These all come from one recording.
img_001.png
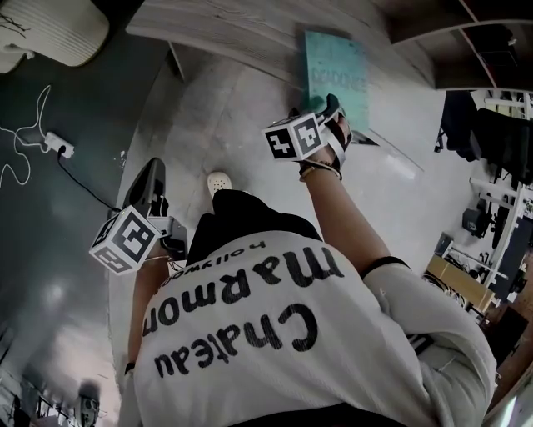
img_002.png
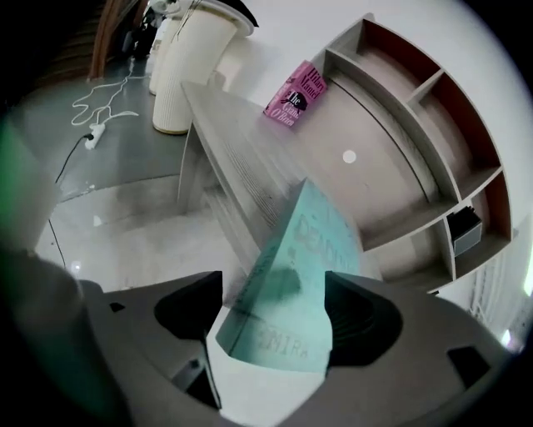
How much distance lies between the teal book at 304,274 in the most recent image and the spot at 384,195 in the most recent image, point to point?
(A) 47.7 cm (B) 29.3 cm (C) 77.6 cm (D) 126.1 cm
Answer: A
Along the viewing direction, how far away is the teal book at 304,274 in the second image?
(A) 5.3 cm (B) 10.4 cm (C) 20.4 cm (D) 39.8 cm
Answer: B
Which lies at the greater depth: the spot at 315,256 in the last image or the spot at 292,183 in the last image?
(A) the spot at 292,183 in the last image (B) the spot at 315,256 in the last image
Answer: A
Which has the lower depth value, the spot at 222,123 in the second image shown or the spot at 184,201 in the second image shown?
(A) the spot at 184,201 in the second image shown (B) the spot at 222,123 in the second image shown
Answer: B
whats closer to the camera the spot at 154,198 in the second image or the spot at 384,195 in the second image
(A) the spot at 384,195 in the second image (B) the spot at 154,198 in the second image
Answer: A
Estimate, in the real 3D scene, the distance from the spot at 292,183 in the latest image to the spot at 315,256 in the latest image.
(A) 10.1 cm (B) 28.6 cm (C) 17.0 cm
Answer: C
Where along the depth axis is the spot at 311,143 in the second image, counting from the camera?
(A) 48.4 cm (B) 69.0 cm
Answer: A
